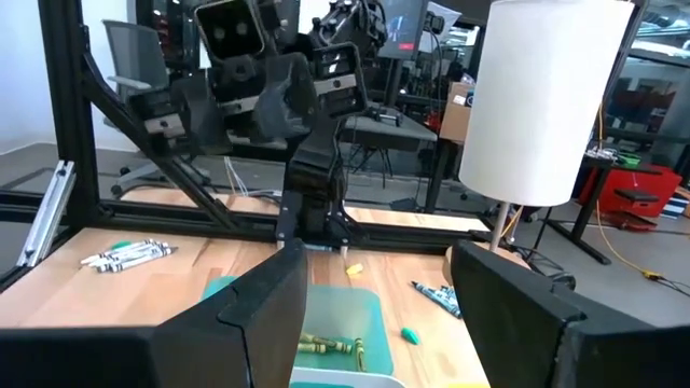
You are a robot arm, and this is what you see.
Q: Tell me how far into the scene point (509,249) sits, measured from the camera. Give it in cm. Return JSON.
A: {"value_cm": 63}
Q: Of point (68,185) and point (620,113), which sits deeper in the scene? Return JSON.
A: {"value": "point (620,113)"}
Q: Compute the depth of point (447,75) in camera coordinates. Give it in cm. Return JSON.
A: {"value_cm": 341}
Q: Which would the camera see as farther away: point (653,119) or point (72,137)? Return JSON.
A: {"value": "point (653,119)"}
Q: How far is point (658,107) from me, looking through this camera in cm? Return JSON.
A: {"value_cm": 392}
